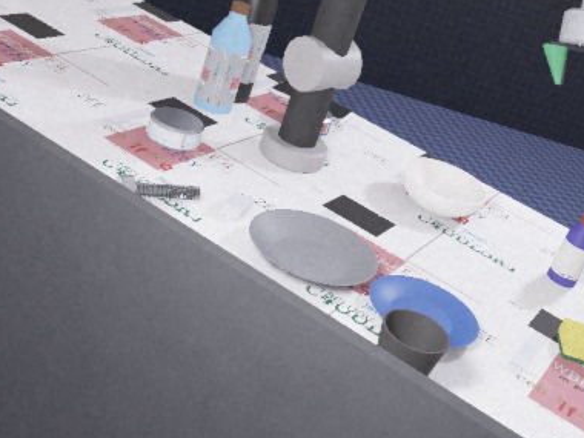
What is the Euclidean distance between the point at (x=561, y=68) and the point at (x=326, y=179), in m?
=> 0.46
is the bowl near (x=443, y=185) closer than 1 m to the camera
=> no
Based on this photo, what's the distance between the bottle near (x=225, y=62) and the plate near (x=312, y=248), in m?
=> 0.42
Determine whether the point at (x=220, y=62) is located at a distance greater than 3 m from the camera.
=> no
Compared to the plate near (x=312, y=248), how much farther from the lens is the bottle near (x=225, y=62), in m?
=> 0.26
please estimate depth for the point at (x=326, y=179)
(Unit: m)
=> 1.49
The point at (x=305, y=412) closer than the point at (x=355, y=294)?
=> yes
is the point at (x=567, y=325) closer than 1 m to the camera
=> no
